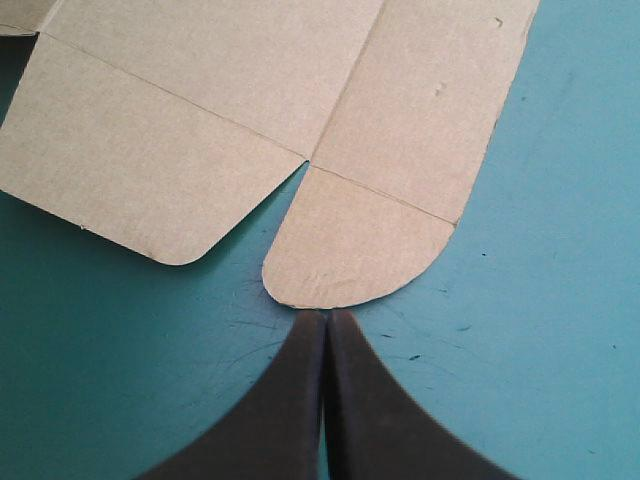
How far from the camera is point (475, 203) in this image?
30.2 centimetres

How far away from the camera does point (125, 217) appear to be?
11.38 inches

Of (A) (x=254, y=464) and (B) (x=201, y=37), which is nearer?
(A) (x=254, y=464)

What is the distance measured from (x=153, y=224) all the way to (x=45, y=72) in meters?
0.127

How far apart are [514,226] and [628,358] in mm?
94

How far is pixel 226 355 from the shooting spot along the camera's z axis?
0.273 m

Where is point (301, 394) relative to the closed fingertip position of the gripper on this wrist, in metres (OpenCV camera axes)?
(-0.004, -0.003, -0.041)

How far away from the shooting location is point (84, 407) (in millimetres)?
265

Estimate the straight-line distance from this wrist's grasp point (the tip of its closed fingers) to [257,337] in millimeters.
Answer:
162

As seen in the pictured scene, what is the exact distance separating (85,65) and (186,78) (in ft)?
0.213

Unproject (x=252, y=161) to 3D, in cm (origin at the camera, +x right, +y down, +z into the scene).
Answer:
(-4.1, -3.4, 30.4)

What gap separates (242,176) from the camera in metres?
0.301

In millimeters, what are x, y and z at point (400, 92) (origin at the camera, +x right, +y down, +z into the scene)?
(53, -81, 321)

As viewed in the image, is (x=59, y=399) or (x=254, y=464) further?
(x=59, y=399)

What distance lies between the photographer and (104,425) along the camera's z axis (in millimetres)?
262

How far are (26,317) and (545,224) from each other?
0.304 metres

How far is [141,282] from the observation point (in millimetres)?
285

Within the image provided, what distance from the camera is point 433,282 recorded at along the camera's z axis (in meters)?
0.288

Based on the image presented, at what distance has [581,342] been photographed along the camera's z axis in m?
0.280

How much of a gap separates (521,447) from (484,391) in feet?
0.106

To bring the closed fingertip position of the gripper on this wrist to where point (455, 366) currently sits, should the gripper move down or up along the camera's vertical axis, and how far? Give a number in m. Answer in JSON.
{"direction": "down", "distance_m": 0.051}

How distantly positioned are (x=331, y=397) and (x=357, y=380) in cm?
1.4

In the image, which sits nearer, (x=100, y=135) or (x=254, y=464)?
(x=254, y=464)

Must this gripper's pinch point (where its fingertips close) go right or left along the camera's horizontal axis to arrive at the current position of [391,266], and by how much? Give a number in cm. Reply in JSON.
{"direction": "right", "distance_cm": 4.1}

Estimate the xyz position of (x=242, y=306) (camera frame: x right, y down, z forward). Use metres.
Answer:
(-0.044, 0.051, 0.282)
